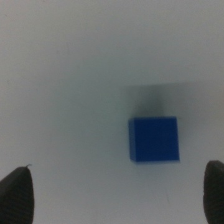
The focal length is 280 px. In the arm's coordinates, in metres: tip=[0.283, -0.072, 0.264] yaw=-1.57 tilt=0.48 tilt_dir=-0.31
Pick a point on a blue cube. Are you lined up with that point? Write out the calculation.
Blue cube: at (154, 139)
Spot straight below the gripper: (84, 154)
Offset right in the image ≈ 0.077 m
Offset up in the image ≈ 0.017 m
Image right, in the arm's axes = (cos(yaw), sin(yaw)) = (cos(-1.57), sin(-1.57)) = (0.001, -1.000)
Image up, in the arm's axes = (-sin(yaw), cos(yaw)) = (1.000, 0.001)
Move = offset right * image right + offset up * image up = 0.077 * (0.001, -1.000) + 0.017 * (1.000, 0.001) = (0.017, -0.077) m
New position = tip + move = (0.283, -0.072) + (0.017, -0.077) = (0.300, -0.149) m
Length of the move = sqrt(0.017^2 + (-0.077)^2) = 0.079 m
Lined up (within 0.02 m)? 0.079 >= 0.02, so no
